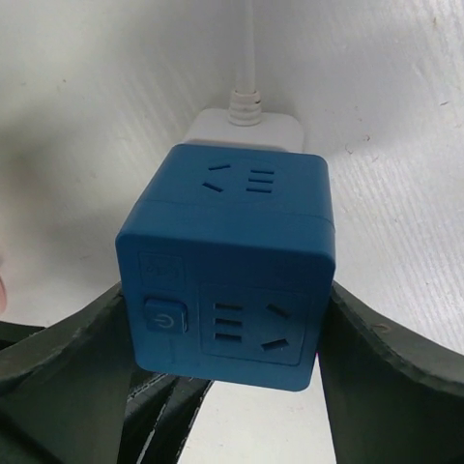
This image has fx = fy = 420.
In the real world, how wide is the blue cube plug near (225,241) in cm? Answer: ~5.8 cm
